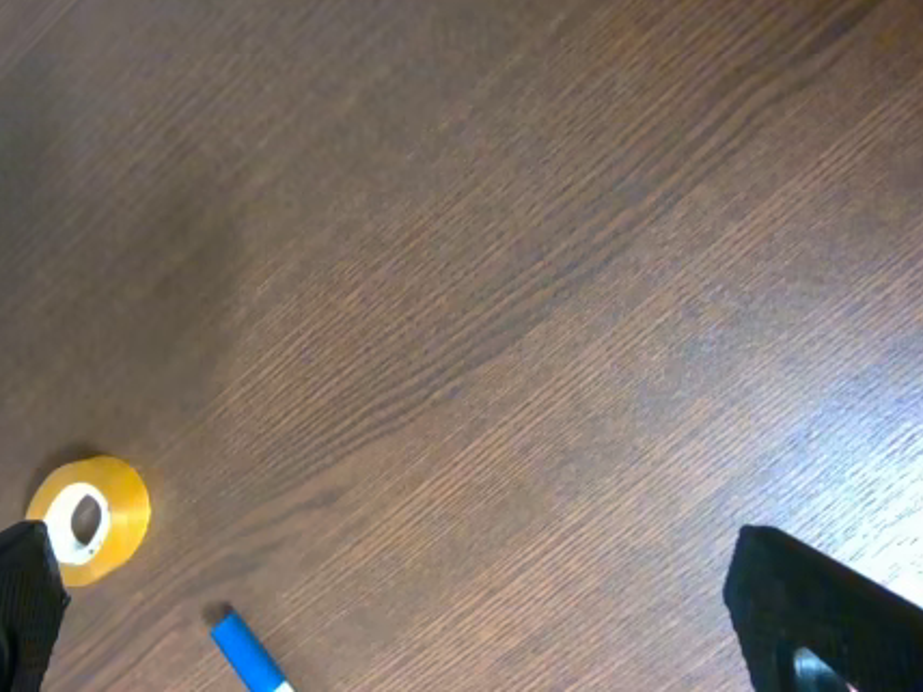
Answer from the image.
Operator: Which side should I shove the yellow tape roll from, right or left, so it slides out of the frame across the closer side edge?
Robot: right
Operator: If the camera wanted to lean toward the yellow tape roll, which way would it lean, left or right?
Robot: left
